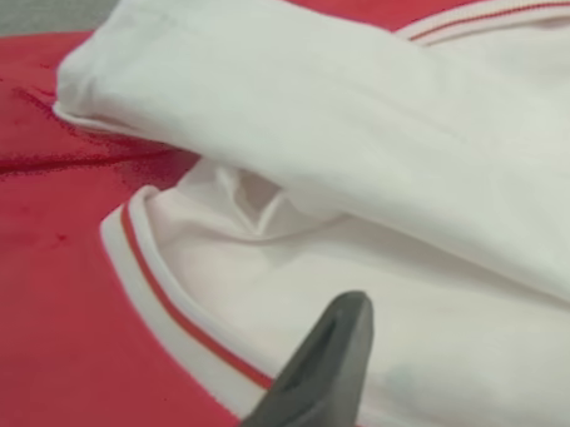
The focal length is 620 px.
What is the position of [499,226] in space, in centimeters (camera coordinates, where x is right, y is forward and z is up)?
(4.1, 11.4, -0.2)

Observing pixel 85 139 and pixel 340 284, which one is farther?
pixel 85 139

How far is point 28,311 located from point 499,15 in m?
0.14

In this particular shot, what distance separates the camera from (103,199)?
0.656 ft

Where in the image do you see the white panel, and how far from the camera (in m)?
[447, 185], 0.121 m

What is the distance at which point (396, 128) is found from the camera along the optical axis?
0.13 meters

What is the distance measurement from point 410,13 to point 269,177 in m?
0.06

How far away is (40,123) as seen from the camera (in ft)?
0.71

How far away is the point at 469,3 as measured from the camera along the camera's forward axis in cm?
15.3

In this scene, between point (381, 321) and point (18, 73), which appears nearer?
point (381, 321)

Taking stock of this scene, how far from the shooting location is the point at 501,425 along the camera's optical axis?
103mm

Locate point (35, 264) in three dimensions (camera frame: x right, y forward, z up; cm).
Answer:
(-6.5, 19.2, -1.4)

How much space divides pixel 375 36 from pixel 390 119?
0.97 inches

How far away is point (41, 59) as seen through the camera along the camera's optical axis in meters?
0.23

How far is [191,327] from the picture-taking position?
14.5 centimetres

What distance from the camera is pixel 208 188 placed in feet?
0.53

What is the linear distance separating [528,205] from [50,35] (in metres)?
0.21
